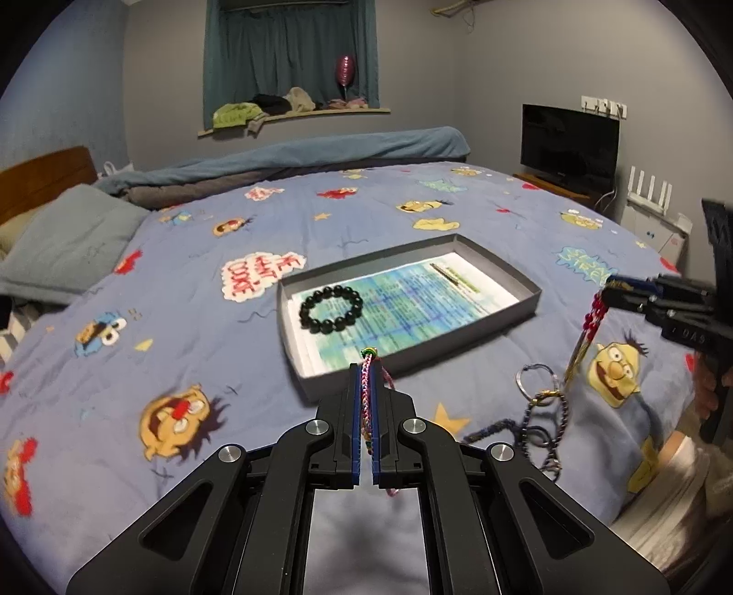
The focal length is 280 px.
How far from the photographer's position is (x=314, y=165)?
1.114 m

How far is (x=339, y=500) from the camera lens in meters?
0.170

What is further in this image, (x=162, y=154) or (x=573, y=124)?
(x=162, y=154)

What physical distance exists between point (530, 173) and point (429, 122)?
3.828 feet

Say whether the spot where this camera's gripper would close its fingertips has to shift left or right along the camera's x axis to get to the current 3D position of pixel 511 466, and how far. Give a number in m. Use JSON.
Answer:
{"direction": "right", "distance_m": 0.035}

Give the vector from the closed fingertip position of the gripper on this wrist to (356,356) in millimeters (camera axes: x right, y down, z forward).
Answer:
(-10, 21, 162)

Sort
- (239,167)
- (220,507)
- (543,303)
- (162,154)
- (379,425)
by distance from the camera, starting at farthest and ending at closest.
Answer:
(162,154) > (239,167) > (543,303) > (379,425) > (220,507)

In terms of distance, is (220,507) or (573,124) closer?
(220,507)

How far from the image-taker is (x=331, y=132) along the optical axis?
6.682ft

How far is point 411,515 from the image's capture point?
162 mm

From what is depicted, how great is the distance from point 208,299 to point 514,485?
44.6 centimetres

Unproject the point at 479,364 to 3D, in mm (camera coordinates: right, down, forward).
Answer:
(115, 62, 266)

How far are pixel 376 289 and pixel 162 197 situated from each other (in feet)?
3.557

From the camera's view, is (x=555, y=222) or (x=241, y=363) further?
(x=555, y=222)

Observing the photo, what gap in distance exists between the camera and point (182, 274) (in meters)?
0.458

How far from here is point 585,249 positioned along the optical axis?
1.495ft

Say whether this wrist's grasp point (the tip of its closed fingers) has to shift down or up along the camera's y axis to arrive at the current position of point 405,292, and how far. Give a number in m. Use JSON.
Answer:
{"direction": "up", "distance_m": 0.048}

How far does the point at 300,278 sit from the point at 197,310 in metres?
0.169

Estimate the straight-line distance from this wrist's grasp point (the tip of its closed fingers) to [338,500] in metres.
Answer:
0.120

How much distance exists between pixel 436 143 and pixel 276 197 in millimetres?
844

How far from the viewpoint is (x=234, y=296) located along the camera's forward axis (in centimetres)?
39.5

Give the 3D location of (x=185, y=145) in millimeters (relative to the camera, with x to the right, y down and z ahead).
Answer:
(-1427, -1241, 1634)

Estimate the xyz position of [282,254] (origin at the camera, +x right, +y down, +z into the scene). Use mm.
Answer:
(-154, -89, 500)

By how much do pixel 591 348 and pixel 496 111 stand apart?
2.239m

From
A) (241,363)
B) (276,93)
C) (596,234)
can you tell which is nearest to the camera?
(241,363)

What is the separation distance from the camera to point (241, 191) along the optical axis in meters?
0.933

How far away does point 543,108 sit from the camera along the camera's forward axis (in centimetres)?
115.9
